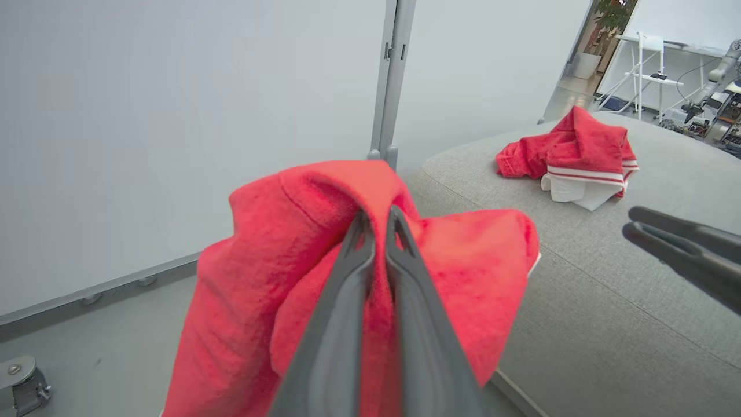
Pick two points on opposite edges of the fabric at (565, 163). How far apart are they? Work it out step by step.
True size ≈ 12.0 cm
Endpoints: (551, 195), (590, 114)
Size in pixels = √((590 − 551)² + (195 − 114)²) = 90 px
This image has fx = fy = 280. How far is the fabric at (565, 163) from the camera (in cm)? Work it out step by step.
Depth = focal length × true size ÷ size in pixels = 280 × 12.0 ÷ 90 = 37.3 cm
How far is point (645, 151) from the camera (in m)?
0.62
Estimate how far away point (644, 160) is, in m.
0.57
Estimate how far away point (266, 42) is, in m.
0.48
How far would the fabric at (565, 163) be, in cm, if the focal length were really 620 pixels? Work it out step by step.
Depth = focal length × true size ÷ size in pixels = 620 × 12.0 ÷ 90 = 82.7 cm
